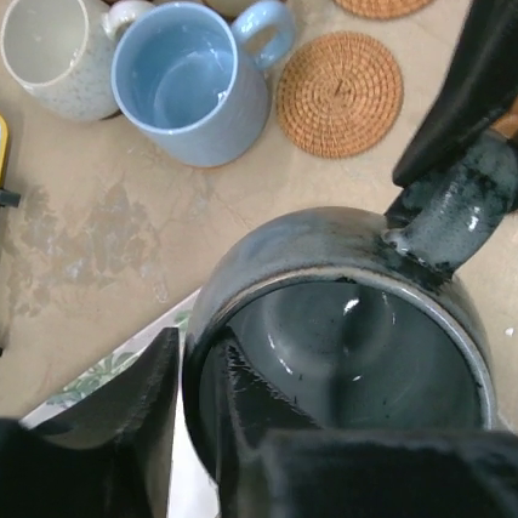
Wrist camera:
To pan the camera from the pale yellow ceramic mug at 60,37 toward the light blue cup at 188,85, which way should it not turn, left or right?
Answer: left
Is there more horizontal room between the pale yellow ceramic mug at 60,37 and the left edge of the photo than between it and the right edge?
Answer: no
